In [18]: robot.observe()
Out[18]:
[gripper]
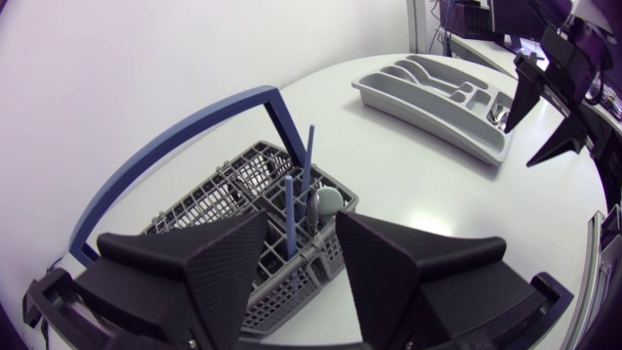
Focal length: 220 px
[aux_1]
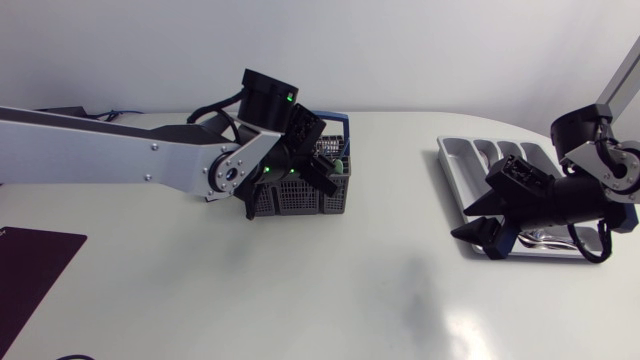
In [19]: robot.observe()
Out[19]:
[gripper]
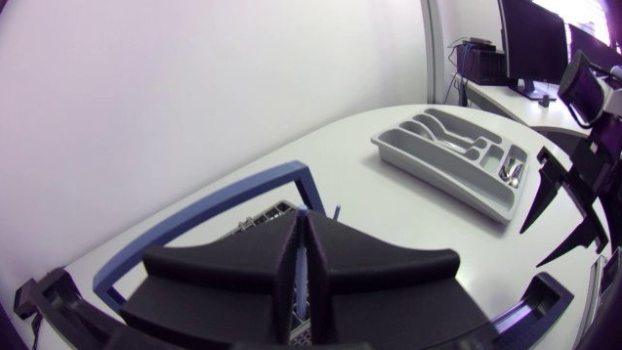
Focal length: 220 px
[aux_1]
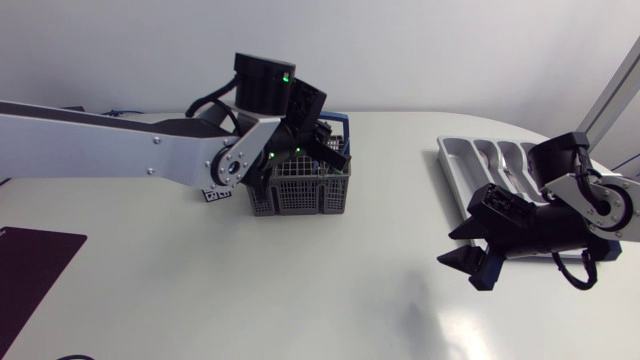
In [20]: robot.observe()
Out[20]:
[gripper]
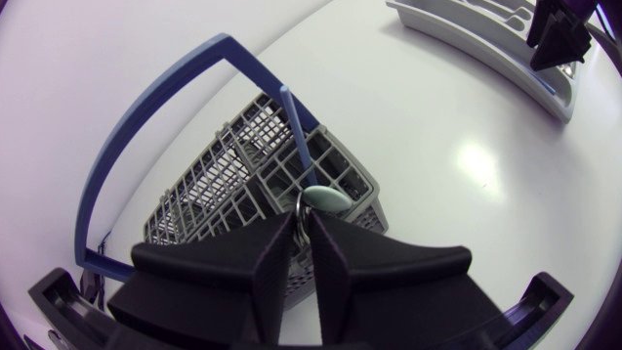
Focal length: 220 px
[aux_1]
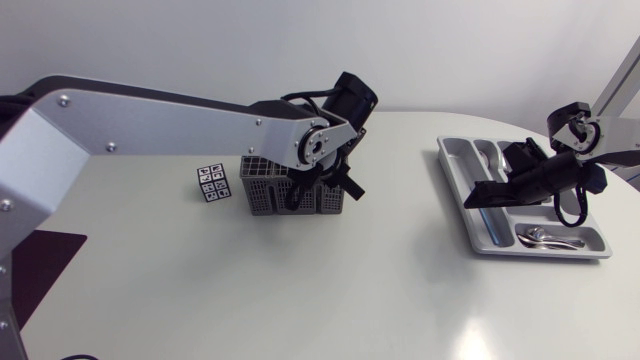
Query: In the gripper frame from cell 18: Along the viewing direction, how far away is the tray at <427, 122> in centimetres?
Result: Approx. 36.6 cm
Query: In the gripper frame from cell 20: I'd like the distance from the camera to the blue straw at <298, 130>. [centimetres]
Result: Approx. 10.7 cm
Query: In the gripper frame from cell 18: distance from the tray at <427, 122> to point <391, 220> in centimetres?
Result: Approx. 20.7 cm
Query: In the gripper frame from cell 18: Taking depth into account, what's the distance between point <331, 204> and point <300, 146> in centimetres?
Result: Approx. 6.4 cm
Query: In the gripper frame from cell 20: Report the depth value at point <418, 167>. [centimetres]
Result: Approx. 22.7 cm
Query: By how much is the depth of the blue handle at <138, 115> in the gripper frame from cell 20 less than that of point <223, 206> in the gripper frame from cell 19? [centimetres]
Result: 6.2 cm
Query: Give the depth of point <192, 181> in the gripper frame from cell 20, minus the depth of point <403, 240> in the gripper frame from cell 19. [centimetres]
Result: -13.7 cm
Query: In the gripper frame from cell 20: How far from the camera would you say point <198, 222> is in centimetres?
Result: Approx. 16.6 cm
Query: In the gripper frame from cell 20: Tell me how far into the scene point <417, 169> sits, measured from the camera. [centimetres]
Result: Approx. 22.7 cm
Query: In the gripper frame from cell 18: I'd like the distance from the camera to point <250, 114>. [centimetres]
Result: Approx. 56.2 cm
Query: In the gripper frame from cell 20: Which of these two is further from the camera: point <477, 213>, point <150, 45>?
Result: Point <150, 45>
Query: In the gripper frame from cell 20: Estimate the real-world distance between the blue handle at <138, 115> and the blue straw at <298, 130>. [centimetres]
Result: Approx. 8.0 cm
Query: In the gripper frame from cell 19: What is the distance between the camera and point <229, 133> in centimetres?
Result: Approx. 56.3 cm
